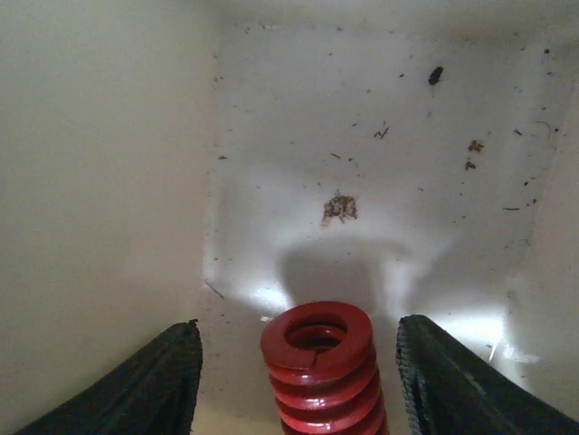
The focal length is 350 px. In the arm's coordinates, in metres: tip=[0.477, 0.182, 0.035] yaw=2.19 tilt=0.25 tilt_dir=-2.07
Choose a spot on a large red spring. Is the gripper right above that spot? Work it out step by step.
Large red spring: at (340, 353)
Going straight down, the gripper lands at: (290, 337)
Offset right in the image ≈ 0.014 m
Offset up in the image ≈ 0.000 m
Image right, in the arm's axes = (cos(yaw), sin(yaw)) = (cos(2.19), sin(2.19)) = (-0.580, 0.814)
Image up, in the arm's axes = (-sin(yaw), cos(yaw)) = (-0.814, -0.580)
Move = offset right × image right + offset up × image up = 0.014 × (-0.580, 0.814) + 0.000 × (-0.814, -0.580) = (-0.008, 0.011) m
Target = tip + move = (0.477, 0.182) + (-0.008, 0.011) = (0.469, 0.193) m
Distance to move = √((-0.008)² + 0.011²) = 0.014 m
Lined up (within 0.02 m)? 0.014 < 0.02, so yes
